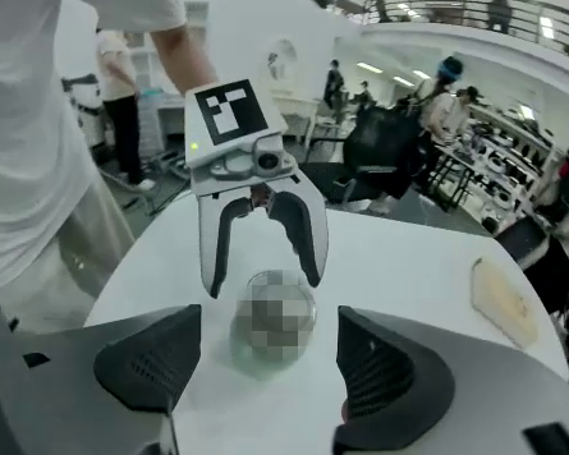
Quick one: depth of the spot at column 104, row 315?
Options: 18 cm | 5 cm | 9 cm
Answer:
18 cm
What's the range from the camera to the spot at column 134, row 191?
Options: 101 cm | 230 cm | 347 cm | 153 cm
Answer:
153 cm
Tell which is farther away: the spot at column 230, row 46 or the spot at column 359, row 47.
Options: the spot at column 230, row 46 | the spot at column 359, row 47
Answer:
the spot at column 359, row 47
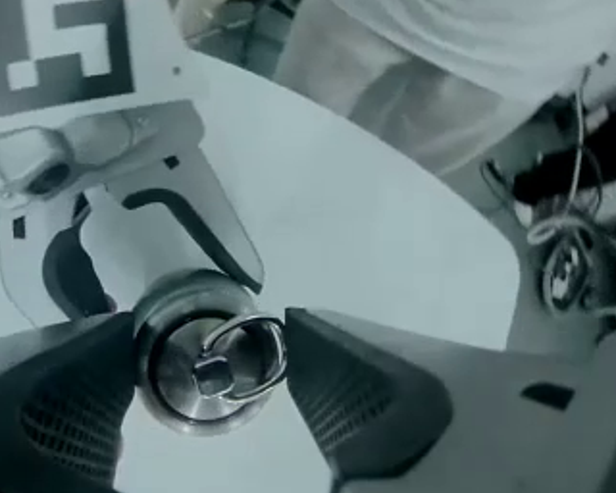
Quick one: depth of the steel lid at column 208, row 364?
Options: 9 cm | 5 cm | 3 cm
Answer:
9 cm
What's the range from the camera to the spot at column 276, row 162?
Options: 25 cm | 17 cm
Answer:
25 cm
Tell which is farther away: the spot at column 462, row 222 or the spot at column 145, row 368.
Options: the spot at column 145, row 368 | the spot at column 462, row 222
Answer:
the spot at column 462, row 222
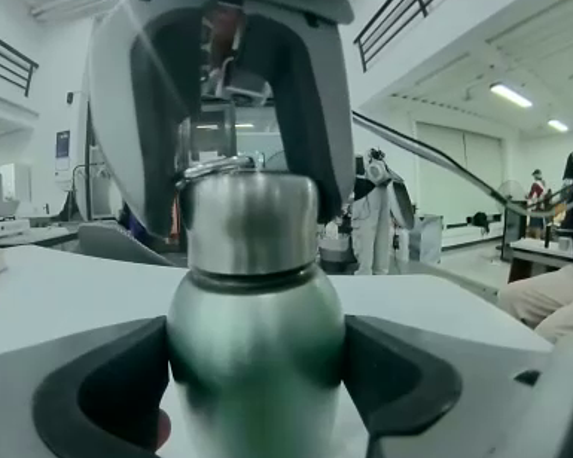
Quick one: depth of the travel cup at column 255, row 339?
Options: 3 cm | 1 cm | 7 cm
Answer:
7 cm
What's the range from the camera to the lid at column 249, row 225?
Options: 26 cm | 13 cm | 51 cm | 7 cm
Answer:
7 cm
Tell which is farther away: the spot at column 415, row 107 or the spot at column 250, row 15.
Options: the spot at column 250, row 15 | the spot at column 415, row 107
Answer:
the spot at column 415, row 107
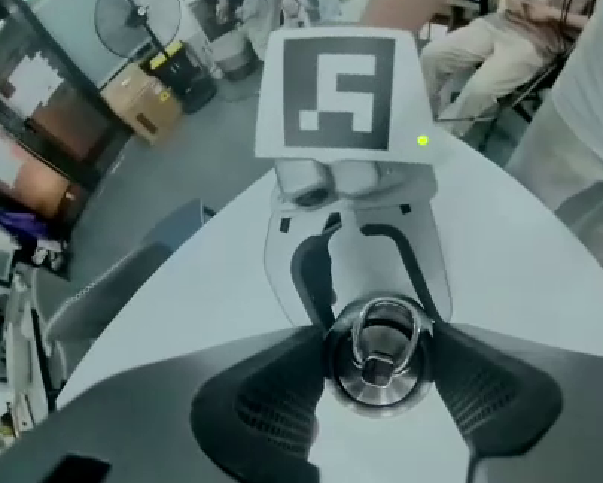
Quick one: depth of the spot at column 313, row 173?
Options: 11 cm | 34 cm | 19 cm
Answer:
11 cm
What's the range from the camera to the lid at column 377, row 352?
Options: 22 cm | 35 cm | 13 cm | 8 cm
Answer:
8 cm
